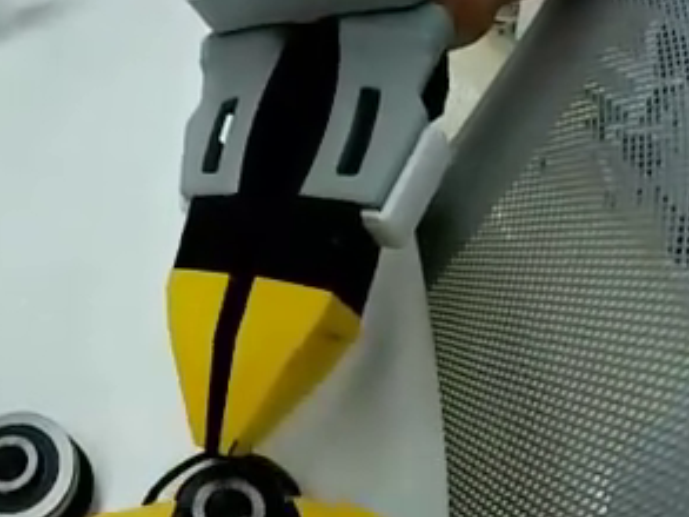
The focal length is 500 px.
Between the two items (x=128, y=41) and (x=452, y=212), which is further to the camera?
(x=128, y=41)

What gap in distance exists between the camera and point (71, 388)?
15.8 cm

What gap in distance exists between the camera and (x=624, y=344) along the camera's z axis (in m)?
0.156

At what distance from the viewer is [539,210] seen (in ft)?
0.716

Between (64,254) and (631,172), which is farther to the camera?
(64,254)

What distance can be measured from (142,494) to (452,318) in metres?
0.157

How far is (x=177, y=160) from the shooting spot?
0.944ft

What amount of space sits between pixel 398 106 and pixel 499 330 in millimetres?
121

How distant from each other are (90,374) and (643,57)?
262mm

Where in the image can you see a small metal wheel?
[231,515]

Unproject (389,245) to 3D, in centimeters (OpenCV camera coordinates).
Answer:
(1.1, -0.3, 12.4)

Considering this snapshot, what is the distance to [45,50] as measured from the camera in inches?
18.75

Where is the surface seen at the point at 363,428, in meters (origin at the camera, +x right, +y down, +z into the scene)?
(0.008, 0.059, 0.166)

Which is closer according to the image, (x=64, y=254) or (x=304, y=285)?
(x=304, y=285)

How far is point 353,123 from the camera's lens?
12.5 cm

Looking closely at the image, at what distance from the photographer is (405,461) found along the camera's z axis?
0.519 ft

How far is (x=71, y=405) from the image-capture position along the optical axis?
0.153m

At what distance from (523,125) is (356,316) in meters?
0.171
